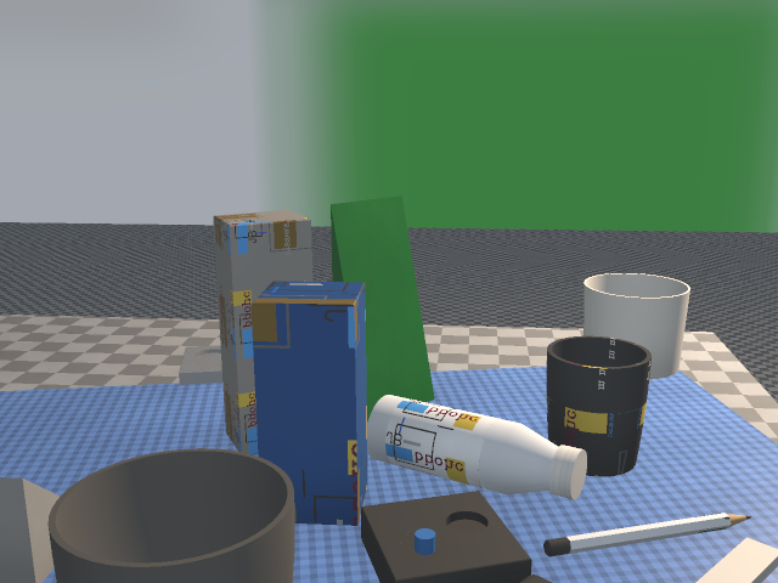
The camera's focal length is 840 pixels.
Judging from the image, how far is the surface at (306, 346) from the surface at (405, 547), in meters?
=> 0.118 meters
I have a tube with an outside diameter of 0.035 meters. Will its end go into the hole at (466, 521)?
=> No
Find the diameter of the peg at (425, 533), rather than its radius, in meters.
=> 0.010 meters
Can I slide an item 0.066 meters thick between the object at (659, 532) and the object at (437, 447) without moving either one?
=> No
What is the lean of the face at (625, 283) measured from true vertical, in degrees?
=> 3°
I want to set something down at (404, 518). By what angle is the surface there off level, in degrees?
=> 0°
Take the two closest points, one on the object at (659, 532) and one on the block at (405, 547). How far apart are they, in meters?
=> 0.023 meters
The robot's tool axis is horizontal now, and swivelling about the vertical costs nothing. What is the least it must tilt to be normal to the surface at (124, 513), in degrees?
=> 2°
